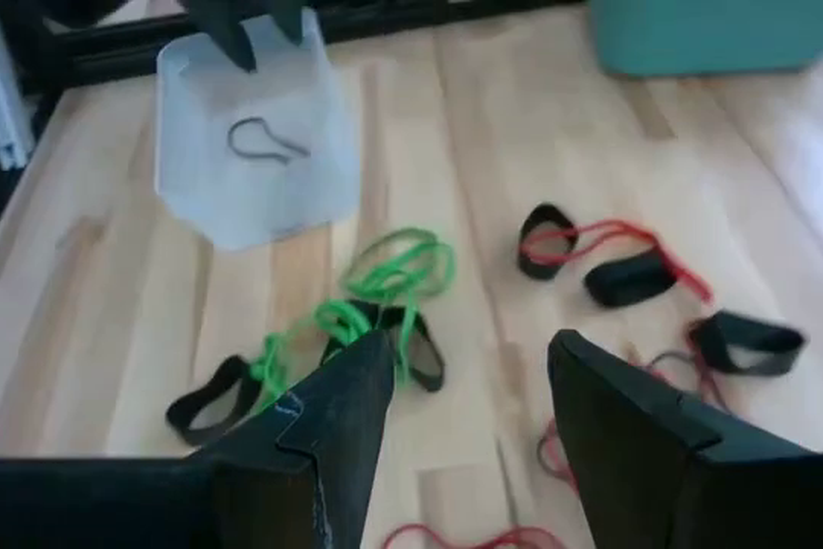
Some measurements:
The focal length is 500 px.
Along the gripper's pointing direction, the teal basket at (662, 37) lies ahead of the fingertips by 12 inches.
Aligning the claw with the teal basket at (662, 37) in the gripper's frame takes 6 inches right and 4 inches up.
